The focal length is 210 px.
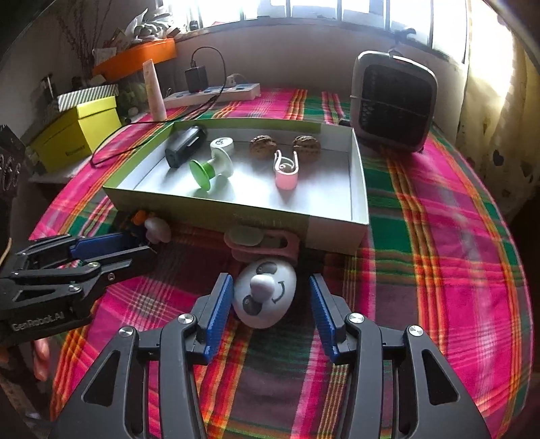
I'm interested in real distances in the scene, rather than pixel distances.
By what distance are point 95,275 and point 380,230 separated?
203 mm

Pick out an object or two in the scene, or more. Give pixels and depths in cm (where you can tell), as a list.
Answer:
- orange tray [135,55]
- shallow white box [334,233]: 12.9 cm
- grey heater [393,101]: 18.7 cm
- power strip [212,93]: 38.3 cm
- pink holder [263,241]: 13.0 cm
- yellow box [79,132]

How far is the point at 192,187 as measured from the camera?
19.8 centimetres

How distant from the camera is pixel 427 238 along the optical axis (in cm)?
14.5

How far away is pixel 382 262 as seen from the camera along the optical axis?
0.136 metres

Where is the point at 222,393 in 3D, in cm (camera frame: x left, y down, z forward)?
(2.6, 9.5, 8.8)

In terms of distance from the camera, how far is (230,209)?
0.136 m

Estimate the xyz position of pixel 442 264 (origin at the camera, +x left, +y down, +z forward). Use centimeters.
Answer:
(-14.8, 3.2, 12.8)

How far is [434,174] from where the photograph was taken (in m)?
0.206

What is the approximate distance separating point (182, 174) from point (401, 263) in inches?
9.15

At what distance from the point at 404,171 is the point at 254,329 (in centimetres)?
23.6

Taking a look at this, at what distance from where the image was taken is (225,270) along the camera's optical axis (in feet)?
0.461

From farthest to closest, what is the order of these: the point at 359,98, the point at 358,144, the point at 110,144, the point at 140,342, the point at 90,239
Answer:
the point at 110,144
the point at 358,144
the point at 359,98
the point at 90,239
the point at 140,342

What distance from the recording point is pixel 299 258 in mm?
144

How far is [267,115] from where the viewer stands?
1.024 feet

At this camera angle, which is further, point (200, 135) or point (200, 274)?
point (200, 135)

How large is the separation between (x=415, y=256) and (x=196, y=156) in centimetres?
25.5
